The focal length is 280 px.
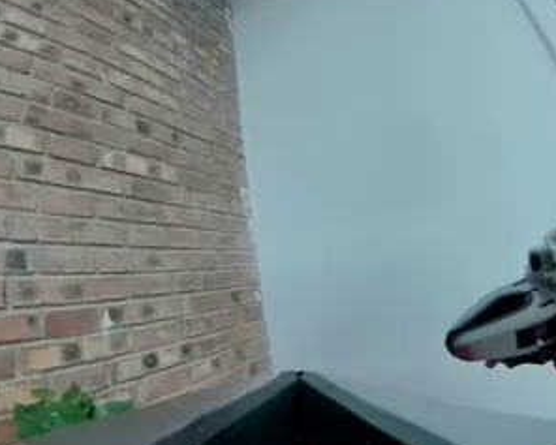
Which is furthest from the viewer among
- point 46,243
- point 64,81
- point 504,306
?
point 64,81

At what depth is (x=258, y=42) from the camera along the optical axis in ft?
3.693

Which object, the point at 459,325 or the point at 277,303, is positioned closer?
the point at 459,325

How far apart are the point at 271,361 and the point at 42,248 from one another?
0.766 metres

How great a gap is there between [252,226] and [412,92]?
68.3 centimetres

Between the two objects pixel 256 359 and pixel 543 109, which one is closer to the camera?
pixel 543 109

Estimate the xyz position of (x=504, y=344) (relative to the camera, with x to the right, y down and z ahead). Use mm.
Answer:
(196, 106, 193)

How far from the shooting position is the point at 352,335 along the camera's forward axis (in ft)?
2.571

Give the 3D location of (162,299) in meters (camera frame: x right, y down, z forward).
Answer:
(-0.283, 0.187, 0.654)

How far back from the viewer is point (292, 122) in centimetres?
98.1

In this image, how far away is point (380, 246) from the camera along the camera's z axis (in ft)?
2.523

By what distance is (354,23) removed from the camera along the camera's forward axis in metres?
0.881

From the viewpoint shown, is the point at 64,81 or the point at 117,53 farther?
the point at 117,53

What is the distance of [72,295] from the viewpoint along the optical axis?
1.586 ft

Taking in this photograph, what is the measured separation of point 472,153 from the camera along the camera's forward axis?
0.650 m

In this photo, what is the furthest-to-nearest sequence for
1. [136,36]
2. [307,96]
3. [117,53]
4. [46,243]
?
[307,96]
[136,36]
[117,53]
[46,243]

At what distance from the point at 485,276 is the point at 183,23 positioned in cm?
129.4

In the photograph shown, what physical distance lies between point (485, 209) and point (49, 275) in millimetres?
986

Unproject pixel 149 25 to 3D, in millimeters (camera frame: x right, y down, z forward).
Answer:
(-426, -650, 790)

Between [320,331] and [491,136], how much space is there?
748mm

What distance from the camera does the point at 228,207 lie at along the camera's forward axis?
93.4 cm

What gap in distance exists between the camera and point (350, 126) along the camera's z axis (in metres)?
0.857

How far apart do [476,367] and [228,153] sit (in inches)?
39.87
